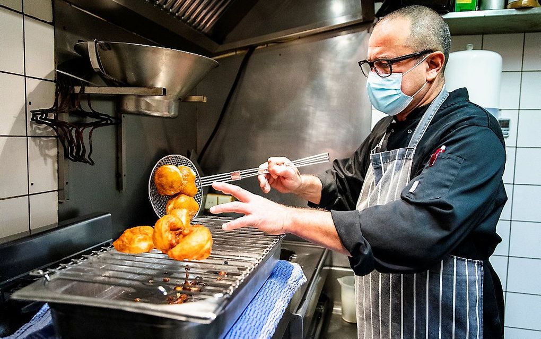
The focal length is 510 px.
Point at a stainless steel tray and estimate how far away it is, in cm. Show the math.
Pixel: (151, 284)
Edges: (15, 295), (274, 264)
Apparent size = √((274 - 15)² + (295 - 264)²) = 261 px
Actual size ≈ 46.0 cm
Distance = focal length · actual size / apparent size = 510 · 46.0 / 261 = 89.9 cm
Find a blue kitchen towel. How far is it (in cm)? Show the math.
Pixel: (244, 325)
Edges: (0, 338), (305, 282)
Apparent size = √((305 - 0)² + (338 - 282)²) = 310 px
Actual size ≈ 56.8 cm
Distance = focal length · actual size / apparent size = 510 · 56.8 / 310 = 93.4 cm
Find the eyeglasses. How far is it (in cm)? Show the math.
Pixel: (386, 64)
Edges: (361, 70), (433, 51)
Apparent size = √((433 - 361)² + (70 - 51)²) = 74 px
Actual size ≈ 17.4 cm
Distance = focal length · actual size / apparent size = 510 · 17.4 / 74 = 119.9 cm
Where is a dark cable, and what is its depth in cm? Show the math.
Pixel: (226, 101)
Edges: (198, 162), (252, 46)
Apparent size = √((252 - 198)² + (162 - 46)²) = 128 px
Actual size ≈ 45.7 cm
Distance = focal length · actual size / apparent size = 510 · 45.7 / 128 = 182.1 cm
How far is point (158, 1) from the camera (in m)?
1.333
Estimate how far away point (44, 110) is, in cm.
108.6
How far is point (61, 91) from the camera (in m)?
1.131
